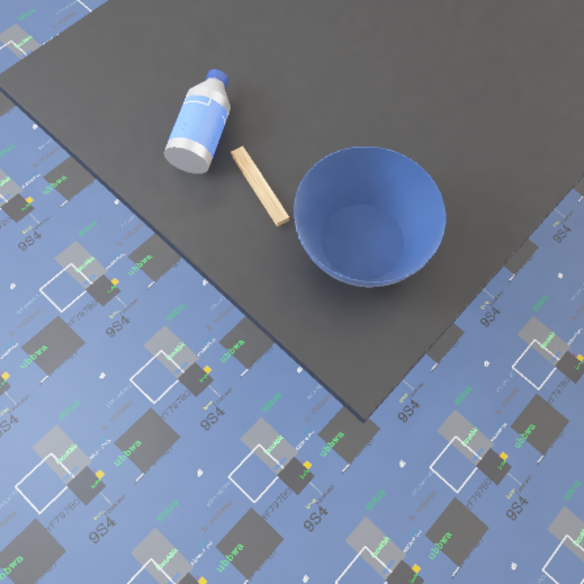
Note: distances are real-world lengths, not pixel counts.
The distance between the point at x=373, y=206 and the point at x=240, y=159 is 197 mm.
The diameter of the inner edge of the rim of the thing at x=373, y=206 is 188 mm.
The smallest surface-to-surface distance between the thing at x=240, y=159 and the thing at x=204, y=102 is 21 mm.
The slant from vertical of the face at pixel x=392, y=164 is 15 deg.
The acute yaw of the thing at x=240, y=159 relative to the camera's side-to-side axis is 60 deg.
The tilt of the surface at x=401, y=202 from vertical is 31 deg.
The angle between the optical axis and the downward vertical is 21 deg.
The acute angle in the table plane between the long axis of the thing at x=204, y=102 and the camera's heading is 14 deg.
